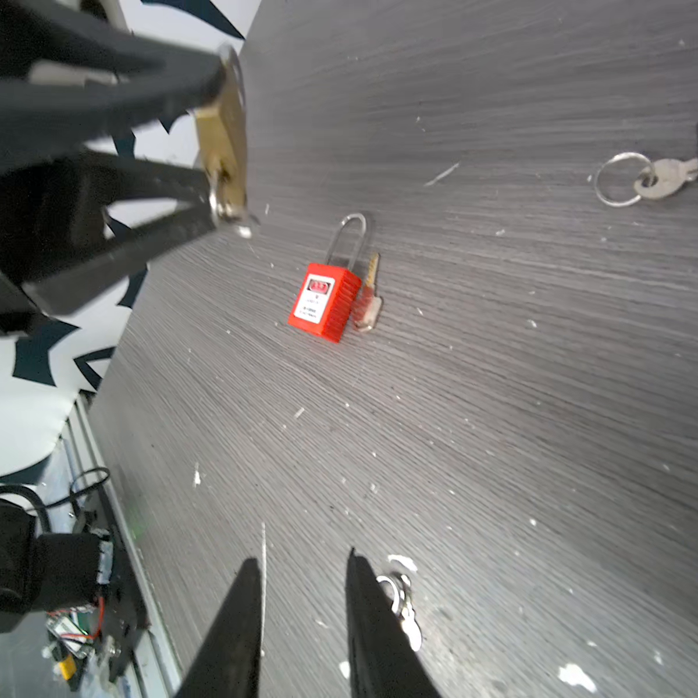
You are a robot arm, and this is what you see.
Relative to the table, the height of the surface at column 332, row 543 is 0 inches.
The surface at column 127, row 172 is 6 inches above the table.
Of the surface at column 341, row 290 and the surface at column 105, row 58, the surface at column 341, row 290 is lower.
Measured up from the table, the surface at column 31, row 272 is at 7 inches.
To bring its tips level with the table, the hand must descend 5 inches.
